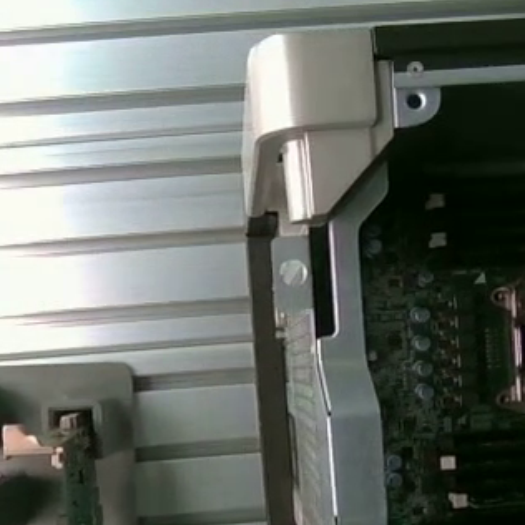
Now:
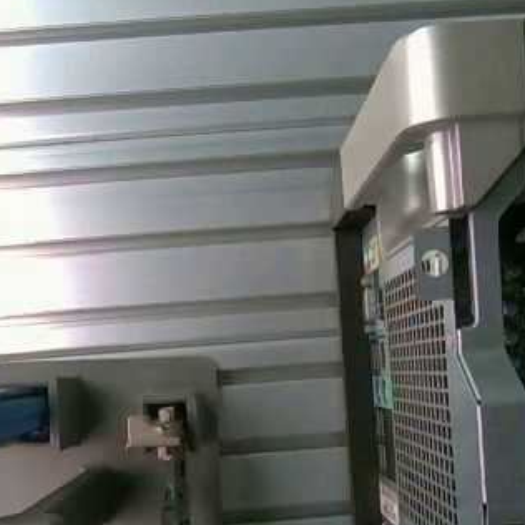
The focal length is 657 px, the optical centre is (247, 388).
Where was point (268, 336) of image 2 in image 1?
[184, 342]
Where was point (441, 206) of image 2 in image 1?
[297, 215]
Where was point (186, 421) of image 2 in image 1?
[92, 428]
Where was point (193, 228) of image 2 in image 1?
[109, 234]
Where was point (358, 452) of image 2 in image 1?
[271, 459]
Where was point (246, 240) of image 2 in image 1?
[162, 245]
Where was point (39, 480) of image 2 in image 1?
out of view
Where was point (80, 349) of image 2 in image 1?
out of view
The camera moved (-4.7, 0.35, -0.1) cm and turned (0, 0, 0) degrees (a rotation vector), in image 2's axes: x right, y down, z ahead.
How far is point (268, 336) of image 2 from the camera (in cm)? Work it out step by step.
Same point in image 1: (184, 342)
Lens distortion: small
Corrected for the turn = (184, 342) rotated by (0, 0, 0) degrees = (184, 342)
Shift in x = 184 - 268 = -84 px
Pixels from centre = 184 - 247 = -63 px
Depth = (focal length × move right - pixels from centre × move ahead) / shift = (657 × (-4.7) - (-63) × (-0.1)) / (-84) = (-3087.9 - 6.3) / (-84) = -3094.2 / (-84) = 36.8 cm
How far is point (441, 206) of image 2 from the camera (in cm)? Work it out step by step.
Same point in image 1: (297, 215)
Lens distortion: small
Corrected for the turn = (297, 215) rotated by (0, 0, 0) degrees = (297, 215)
Shift in x = 297 - 441 = -144 px
Pixels from centre = 297 - 247 = 50 px
Depth = (focal length × move right - pixels from centre × move ahead) / shift = (657 × (-4.7) - 50 × (-0.1)) / (-144) = (-3087.9 - (-5)) / (-144) = -3082.9 / (-144) = 21.4 cm
